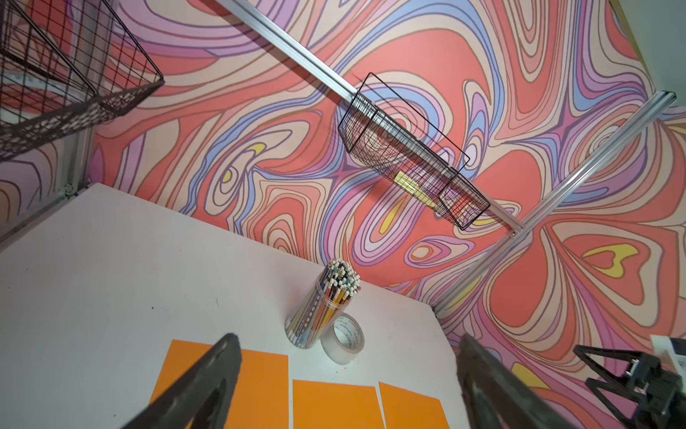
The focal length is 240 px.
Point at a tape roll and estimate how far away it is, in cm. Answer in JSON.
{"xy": [337, 340], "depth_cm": 53.1}
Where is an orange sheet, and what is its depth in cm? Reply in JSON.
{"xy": [411, 410], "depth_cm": 56.2}
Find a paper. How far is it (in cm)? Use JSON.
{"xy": [329, 405], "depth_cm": 46.4}
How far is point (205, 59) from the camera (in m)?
0.480
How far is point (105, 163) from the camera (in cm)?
53.6
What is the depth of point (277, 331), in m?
0.513
